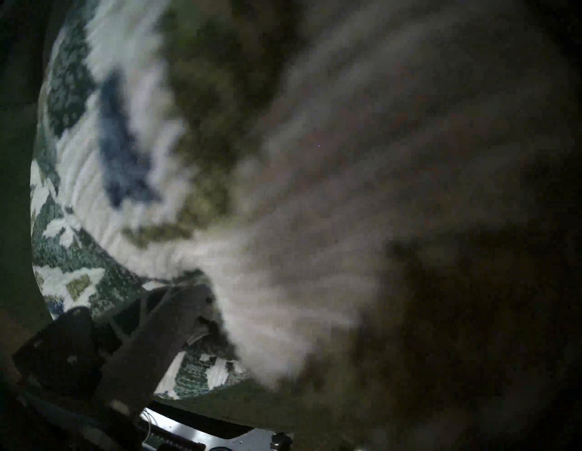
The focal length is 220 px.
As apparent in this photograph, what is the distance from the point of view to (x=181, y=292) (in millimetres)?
90
